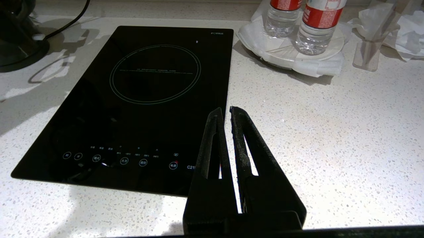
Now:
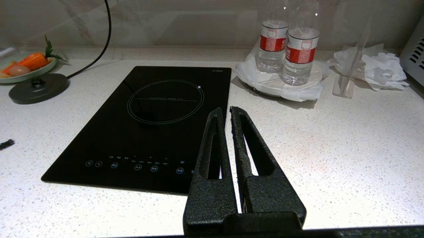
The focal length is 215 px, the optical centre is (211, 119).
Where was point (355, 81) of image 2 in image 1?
[381, 49]
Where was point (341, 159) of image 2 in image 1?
[361, 151]
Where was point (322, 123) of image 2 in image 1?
[340, 103]
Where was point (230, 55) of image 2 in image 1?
[232, 12]
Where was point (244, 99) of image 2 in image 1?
[249, 70]
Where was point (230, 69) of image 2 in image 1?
[231, 31]
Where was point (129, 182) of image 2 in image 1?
[114, 179]
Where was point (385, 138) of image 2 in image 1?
[413, 123]
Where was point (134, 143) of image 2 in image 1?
[120, 129]
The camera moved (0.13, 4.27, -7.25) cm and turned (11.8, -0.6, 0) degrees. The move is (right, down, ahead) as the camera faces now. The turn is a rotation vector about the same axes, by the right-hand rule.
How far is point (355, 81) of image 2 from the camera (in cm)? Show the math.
Match in image 1: (381, 49)
Lens distortion: small
With the camera's turn undone = (381, 49) rotated by (-11.8, 0.6, 0) degrees = (377, 95)
Disparity in x = 377 - 355 = 22 px
Pixels from centre = 377 - 211 = 166 px
Depth = (focal length * move right - pixels from centre * move ahead) / disparity = (215 * 0.13 - 166 * (-7.25)) / 22 = (27.95 - (-1203.5)) / 22 = 1231.45 / 22 = 56.0 cm
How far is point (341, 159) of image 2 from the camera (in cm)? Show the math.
Match in image 1: (361, 151)
Lens distortion: small
With the camera's turn undone = (361, 151) rotated by (-11.8, 0.6, 0) degrees = (373, 199)
Disparity in y = 199 - 159 = 40 px
Pixels from centre = 199 - 119 = 80 px
Depth = (focal length * move down - pixels from centre * move ahead) / disparity = (215 * 4.27 - 80 * (-7.25)) / 40 = (918.05 - (-580)) / 40 = 1498.05 / 40 = 37.5 cm
